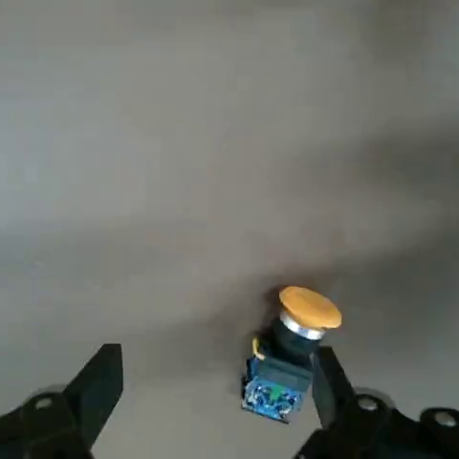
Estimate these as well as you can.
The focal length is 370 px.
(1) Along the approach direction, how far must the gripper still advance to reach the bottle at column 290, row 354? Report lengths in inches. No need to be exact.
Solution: about 2 in
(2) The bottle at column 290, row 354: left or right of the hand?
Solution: right
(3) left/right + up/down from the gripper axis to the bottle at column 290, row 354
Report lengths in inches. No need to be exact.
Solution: 1 in to the right and 1 in down
